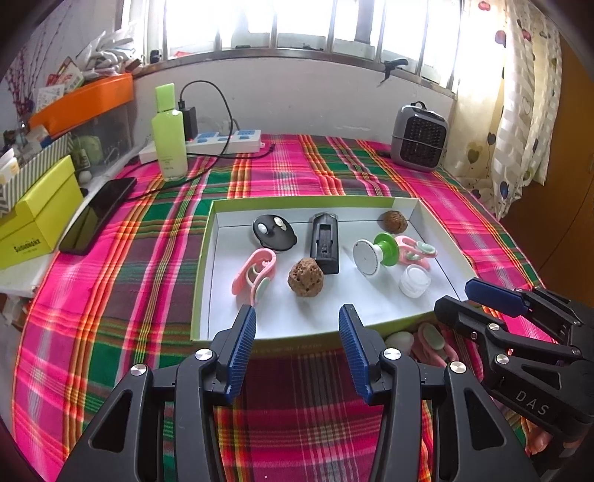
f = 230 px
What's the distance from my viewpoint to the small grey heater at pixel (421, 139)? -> 36.2 cm
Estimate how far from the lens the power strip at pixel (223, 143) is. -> 36.7 cm
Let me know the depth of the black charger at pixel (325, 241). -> 20.2 cm
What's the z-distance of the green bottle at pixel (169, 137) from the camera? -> 26.3 cm
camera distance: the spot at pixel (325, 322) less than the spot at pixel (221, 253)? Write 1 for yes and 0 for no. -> 1
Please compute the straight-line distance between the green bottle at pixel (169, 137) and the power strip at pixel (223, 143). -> 12.0 cm
